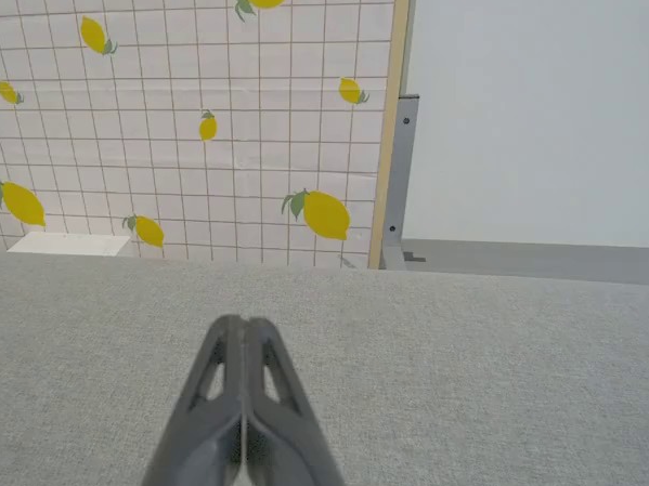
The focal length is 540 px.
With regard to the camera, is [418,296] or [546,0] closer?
[418,296]

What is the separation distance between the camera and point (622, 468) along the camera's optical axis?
26.3 cm

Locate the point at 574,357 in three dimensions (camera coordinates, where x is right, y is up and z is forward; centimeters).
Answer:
(14.8, -7.0, 34.7)

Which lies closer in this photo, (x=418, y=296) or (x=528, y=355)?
(x=528, y=355)

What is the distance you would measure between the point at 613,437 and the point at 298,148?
69.8cm

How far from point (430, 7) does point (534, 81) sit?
22.8cm

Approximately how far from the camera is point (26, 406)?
0.268 meters

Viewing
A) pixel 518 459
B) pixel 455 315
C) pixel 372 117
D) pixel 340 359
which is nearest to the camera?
pixel 518 459

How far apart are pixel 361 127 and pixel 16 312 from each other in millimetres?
646

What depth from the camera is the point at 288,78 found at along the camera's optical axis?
33.88 inches

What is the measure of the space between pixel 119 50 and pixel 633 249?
41.12 inches

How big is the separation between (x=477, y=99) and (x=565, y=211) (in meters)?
0.290

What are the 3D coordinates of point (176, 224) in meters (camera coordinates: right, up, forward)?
(-0.277, 0.035, 0.979)

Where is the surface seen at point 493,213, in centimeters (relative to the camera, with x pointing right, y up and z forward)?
(32.9, 5.5, 114.3)

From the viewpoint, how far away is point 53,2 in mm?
814

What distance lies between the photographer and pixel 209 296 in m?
0.389

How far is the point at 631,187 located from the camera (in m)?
1.112

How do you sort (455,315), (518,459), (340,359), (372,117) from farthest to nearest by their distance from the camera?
(372,117)
(455,315)
(340,359)
(518,459)

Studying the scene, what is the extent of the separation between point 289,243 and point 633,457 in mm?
749

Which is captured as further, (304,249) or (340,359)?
(304,249)

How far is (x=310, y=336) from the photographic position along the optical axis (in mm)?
350

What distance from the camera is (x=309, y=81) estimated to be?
0.862m

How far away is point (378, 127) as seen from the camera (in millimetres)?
888
